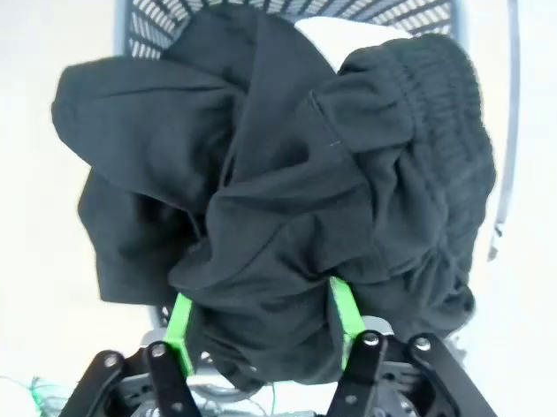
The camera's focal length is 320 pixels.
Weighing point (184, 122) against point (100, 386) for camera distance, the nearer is point (100, 386).
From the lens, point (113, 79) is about 12.5 cm away.
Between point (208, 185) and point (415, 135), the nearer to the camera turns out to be point (415, 135).
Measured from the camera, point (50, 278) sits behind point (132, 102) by 19.9 cm.
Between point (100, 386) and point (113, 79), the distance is 12.4 cm.
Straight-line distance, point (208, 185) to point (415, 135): 8.9 cm.
